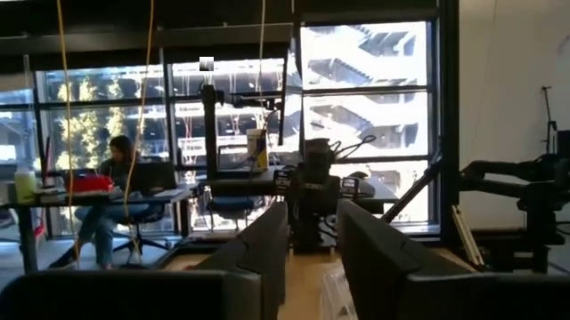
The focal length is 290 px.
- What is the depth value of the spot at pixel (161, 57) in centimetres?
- Approximately 305 cm.
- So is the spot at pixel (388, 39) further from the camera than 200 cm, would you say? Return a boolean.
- True
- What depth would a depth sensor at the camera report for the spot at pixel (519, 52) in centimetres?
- Approximately 293 cm.
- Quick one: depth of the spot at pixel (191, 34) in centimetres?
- Approximately 288 cm.
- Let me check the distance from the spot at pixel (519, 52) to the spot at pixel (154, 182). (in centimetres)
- Approximately 380 cm.
